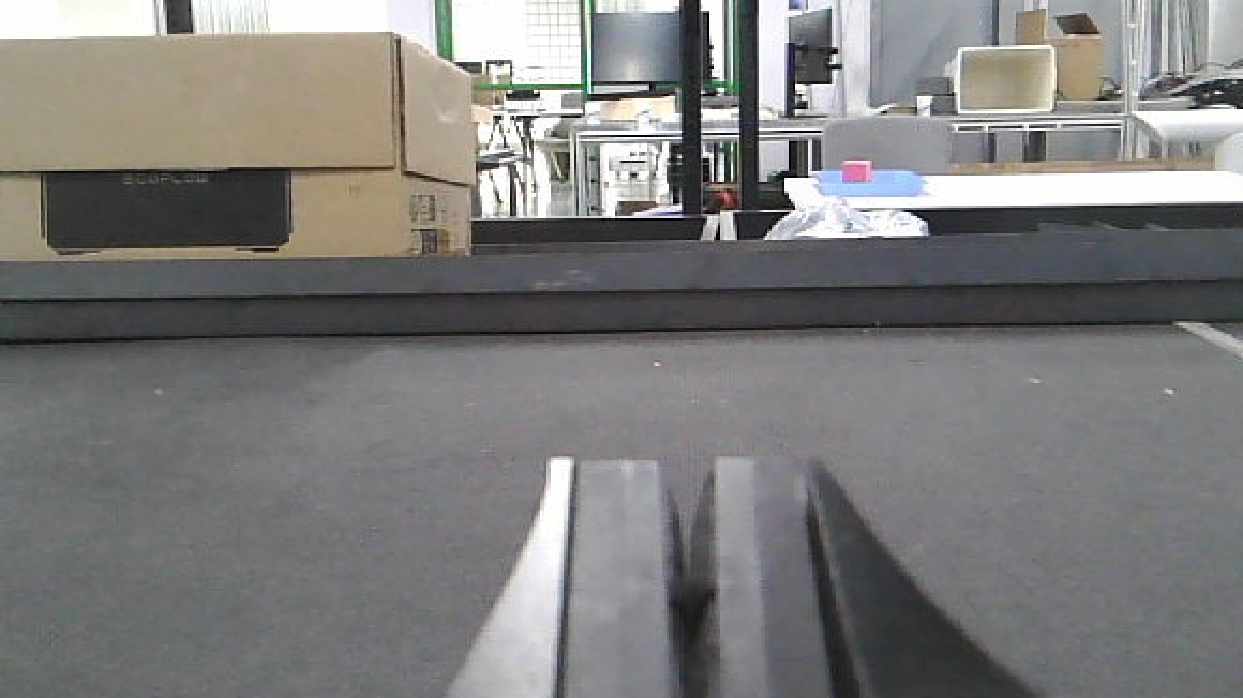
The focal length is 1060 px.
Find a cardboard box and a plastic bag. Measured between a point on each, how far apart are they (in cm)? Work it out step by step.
Cardboard box: pixel (183, 144), depth: about 101.4 cm
Plastic bag: pixel (830, 219), depth: about 176.0 cm
Difference across the image: about 72.1 cm
Depth difference = 176.0 - 101.4 = 74.6 cm
Total distance = sqrt(difference across the image^2 + depth difference^2) = sqrt(72.1^2 + 74.6^2) = 103.7 cm
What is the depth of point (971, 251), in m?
0.960
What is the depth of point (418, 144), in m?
1.054
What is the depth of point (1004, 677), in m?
0.082
